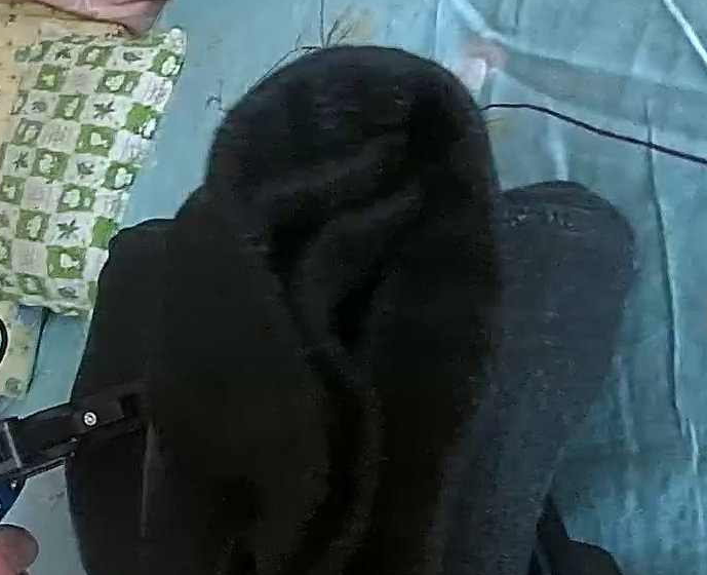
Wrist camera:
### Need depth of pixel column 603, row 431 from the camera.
11.0 cm

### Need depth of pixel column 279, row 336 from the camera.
9.1 cm

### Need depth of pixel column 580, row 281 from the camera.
9.7 cm

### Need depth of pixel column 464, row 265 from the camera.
9.1 cm

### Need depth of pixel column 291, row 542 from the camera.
8.6 cm

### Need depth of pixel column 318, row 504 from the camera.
8.7 cm

